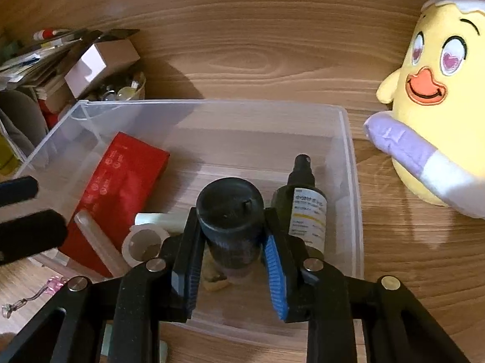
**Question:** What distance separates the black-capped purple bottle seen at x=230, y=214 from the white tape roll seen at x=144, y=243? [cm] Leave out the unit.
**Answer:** 11

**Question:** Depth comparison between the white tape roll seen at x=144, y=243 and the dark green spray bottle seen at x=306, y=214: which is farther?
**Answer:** white tape roll

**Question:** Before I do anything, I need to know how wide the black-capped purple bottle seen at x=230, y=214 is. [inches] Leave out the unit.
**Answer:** 1

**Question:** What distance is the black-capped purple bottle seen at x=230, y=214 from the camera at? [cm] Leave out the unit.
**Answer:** 10

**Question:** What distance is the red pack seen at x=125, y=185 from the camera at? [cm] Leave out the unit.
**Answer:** 21

